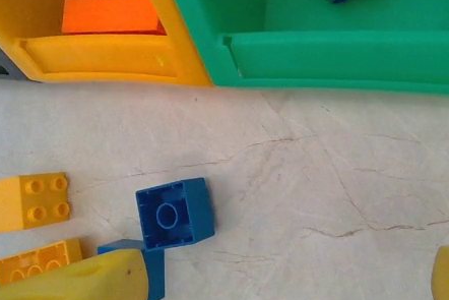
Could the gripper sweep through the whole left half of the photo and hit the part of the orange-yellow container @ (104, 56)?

yes

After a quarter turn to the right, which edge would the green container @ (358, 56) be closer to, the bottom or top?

bottom

